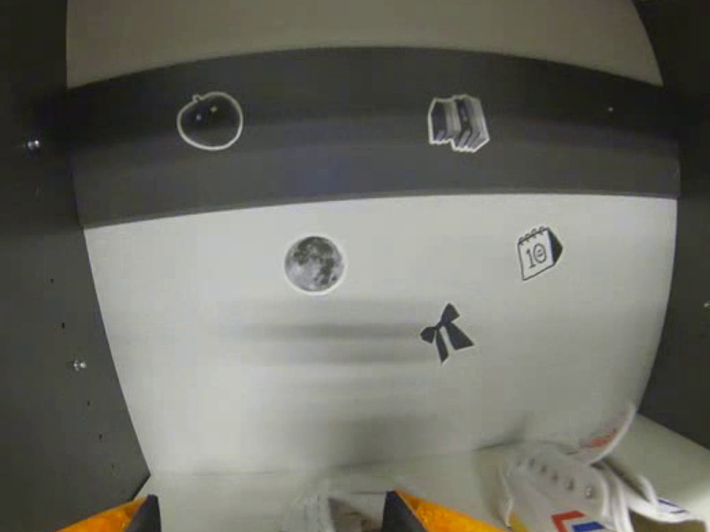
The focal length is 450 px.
Next, the distance between the spot at pixel (490,200) and the spot at pixel (67,267). [centimeters] Digits only.
28.6
I'd like the distance from the camera to the spot at pixel (67,267). [centimeters] Digits only.
22.9
Which of these is closer to the viewer: the spot at pixel (22,104) or the spot at pixel (349,266)?
spot at pixel (22,104)
Depth reading at the spot at pixel (67,483)? [centimeters] Digits only.
18.2
Taking the spot at pixel (490,200) as the closer one, how much farther is the spot at pixel (649,345)? [centimeters] Digits only.
5.6
distance camera the spot at pixel (33,417)
[centimeters] Digits only.
16.9
